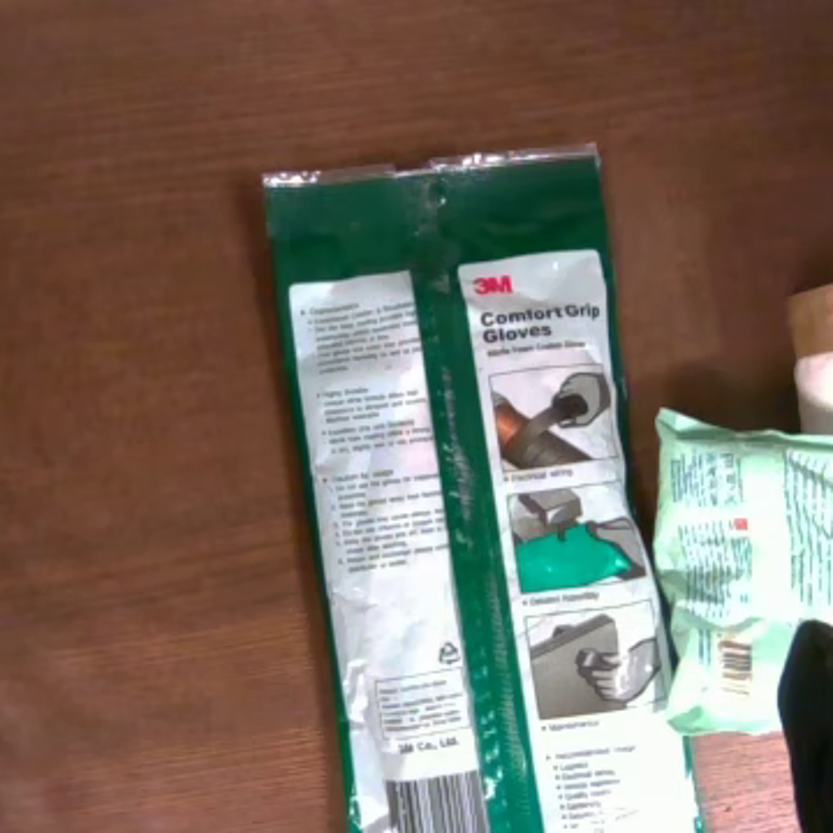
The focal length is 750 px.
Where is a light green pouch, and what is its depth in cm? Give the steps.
Location: (767, 489)
Edge pixels: (761, 731), (767, 430)
Span in pixels = sqrt((767 - 761)**2 + (731 - 430)**2) = 301 px
Actual span ~ 11.3 cm
Depth = focal length * actual span / span in pixels = 750 * 11.3 / 301 = 28.2 cm
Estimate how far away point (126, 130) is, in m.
0.322
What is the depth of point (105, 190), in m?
0.319
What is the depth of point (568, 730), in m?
0.284
